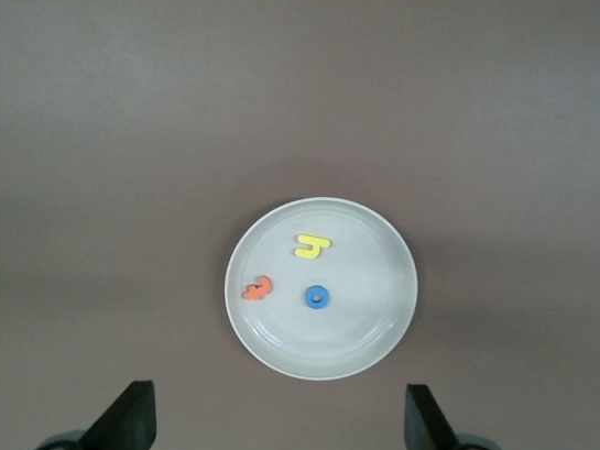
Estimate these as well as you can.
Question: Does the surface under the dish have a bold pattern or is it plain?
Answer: It is plain, with only soft shadows and faint patches of light on it.

Question: Tell me how far into the scene the spot at (443, 40) sits, measured from the camera. Report lengths in millimetres. Leave out the unit.
Answer: 415

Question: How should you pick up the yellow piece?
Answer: Pinch it gently by its edges.

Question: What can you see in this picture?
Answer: A round, pale plate holding small yellow, orange and blue pieces sits on a plain brownish surface, with two dark gripper fingers at the bottom edge.

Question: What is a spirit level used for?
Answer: It is used to check whether a surface is perfectly horizontal or vertical.

